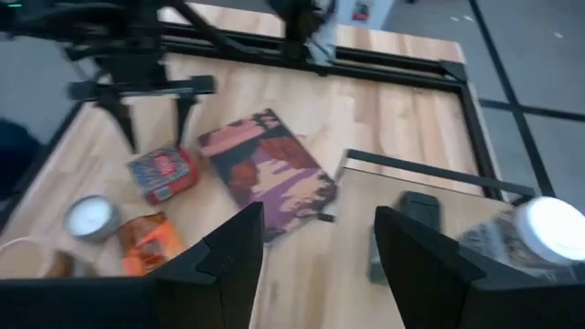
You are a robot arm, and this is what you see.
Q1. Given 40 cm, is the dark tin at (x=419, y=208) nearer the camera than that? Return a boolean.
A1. true

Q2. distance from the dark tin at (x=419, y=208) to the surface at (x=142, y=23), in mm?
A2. approx. 342 mm

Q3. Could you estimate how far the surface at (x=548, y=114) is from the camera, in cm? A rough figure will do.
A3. approx. 174 cm

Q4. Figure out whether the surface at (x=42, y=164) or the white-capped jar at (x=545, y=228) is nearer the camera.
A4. the white-capped jar at (x=545, y=228)

